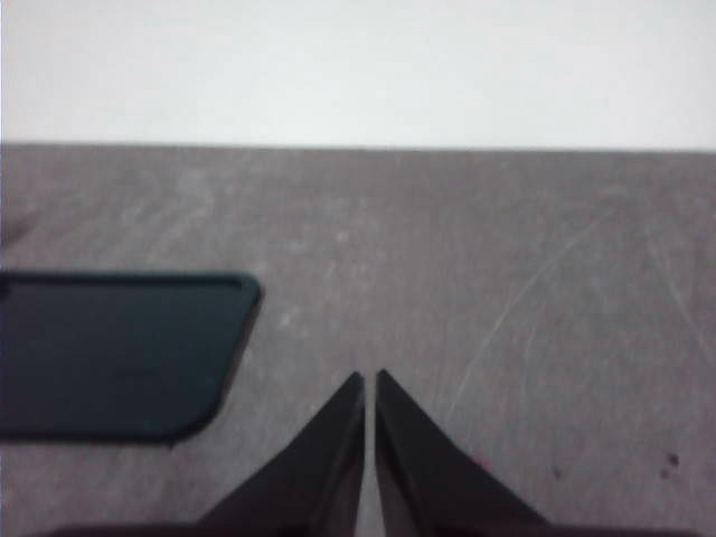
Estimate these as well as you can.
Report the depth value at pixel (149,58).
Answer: approx. 0.658 m
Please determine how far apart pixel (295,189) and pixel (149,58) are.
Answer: approx. 0.284 m
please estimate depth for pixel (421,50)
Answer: approx. 0.636 m
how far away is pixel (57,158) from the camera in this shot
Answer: approx. 0.664 m
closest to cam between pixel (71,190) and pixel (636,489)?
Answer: pixel (636,489)
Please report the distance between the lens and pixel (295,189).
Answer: approx. 0.574 m
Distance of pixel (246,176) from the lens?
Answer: approx. 0.609 m
